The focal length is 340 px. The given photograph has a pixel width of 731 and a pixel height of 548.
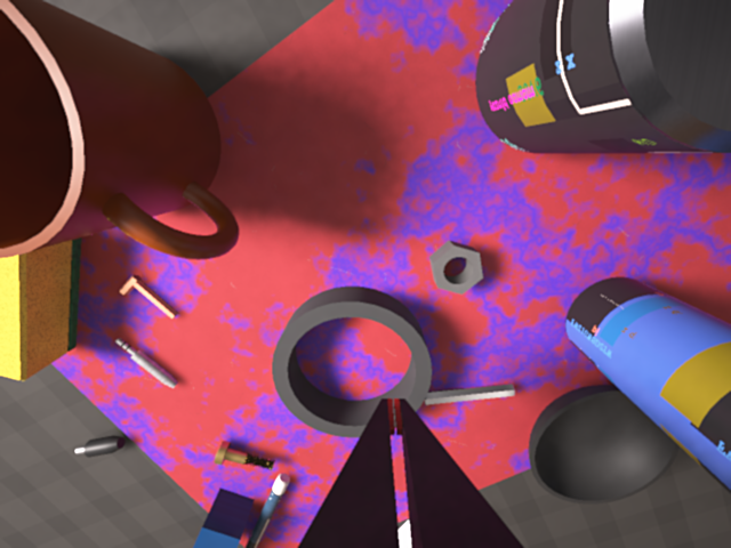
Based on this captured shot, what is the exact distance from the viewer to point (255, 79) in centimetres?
17.4

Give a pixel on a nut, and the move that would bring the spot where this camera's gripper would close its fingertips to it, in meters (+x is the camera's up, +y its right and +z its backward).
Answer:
(463, 277), offset (0.059, 0.043, -0.034)

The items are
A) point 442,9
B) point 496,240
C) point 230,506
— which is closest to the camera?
point 442,9

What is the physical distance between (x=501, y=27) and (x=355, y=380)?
0.205 metres

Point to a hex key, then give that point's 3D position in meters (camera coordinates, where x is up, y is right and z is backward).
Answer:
(149, 293), at (-0.012, -0.132, -0.210)

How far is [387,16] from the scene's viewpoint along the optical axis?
16.5 cm

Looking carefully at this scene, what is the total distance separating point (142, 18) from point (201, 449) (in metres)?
0.270

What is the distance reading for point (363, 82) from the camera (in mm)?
174

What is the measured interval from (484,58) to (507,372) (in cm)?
18.3

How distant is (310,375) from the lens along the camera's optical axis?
0.762ft

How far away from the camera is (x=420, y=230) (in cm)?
19.8

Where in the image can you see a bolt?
[240,457]

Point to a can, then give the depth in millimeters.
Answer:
[661,363], 144 millimeters

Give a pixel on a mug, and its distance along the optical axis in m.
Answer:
(115,138), 0.109 m

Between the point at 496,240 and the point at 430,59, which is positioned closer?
the point at 430,59

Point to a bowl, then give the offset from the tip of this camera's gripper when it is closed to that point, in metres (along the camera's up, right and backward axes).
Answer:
[597,446], offset (-0.061, 0.150, -0.077)

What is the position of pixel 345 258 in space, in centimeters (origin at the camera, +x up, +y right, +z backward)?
(0.9, -1.2, -20.5)

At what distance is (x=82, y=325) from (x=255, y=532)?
0.202 m

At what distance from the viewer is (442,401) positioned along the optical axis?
0.228 m

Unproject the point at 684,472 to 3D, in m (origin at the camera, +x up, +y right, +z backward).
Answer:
(-0.147, 0.237, -0.255)

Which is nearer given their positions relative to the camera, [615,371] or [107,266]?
[615,371]

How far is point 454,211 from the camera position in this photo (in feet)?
0.638

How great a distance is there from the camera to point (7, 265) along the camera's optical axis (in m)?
0.170
